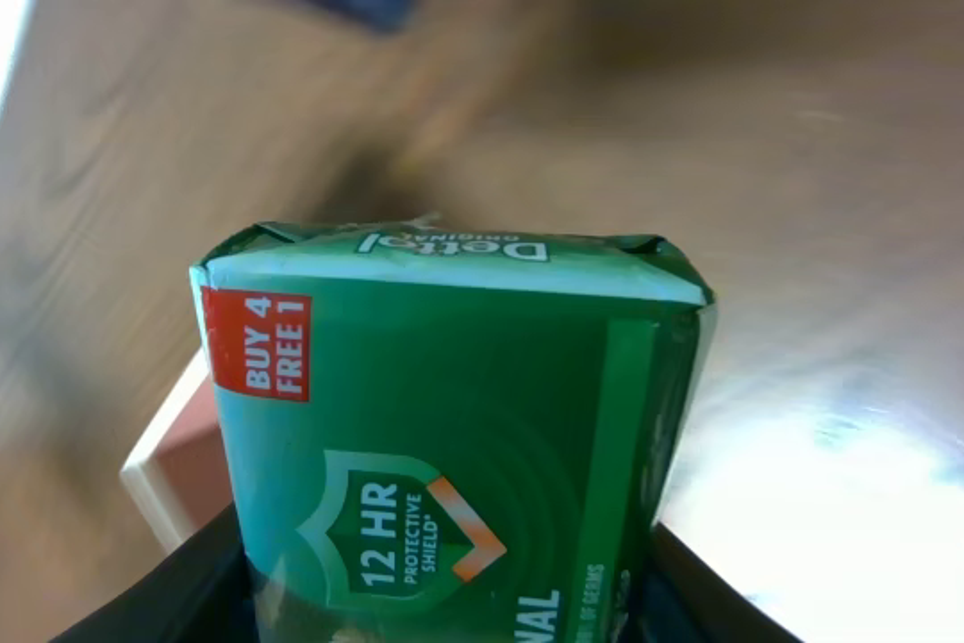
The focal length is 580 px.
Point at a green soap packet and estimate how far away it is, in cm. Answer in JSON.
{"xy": [452, 367], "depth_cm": 5.8}
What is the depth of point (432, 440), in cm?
6.0
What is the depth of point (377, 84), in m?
0.300
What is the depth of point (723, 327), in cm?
23.6
